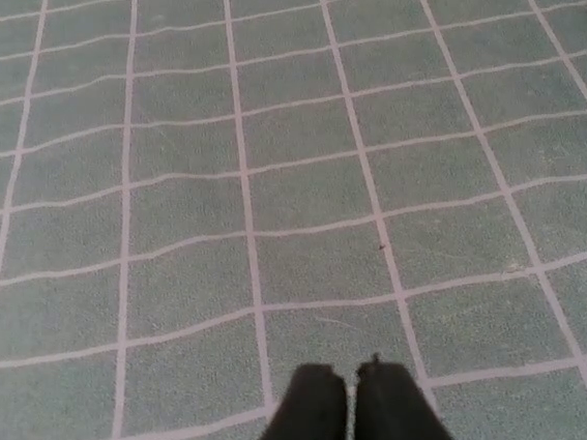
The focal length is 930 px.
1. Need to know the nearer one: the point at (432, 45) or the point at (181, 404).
point at (181, 404)
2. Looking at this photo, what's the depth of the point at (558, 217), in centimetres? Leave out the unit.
32.4
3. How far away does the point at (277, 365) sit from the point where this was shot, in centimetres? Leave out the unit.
29.2
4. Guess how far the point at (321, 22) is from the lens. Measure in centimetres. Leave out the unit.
43.9
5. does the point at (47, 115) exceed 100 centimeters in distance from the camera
no
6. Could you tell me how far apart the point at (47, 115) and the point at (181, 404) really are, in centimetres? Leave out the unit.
17.3
